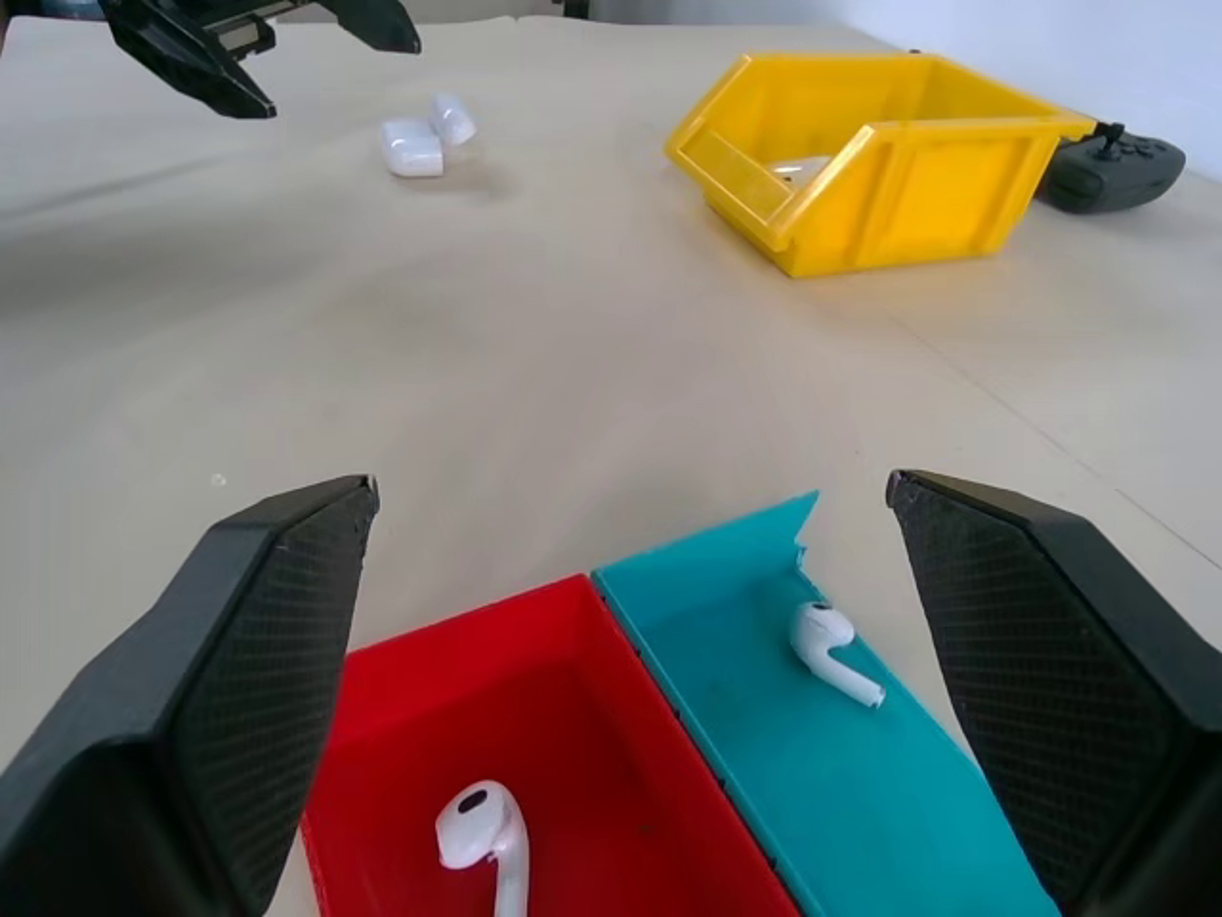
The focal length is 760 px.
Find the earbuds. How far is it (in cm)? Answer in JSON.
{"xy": [823, 640], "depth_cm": 20.6}
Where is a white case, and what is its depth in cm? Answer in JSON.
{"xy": [424, 138], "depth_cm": 43.0}
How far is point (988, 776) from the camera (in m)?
0.079
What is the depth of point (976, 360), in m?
0.330
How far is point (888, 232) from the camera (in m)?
0.381
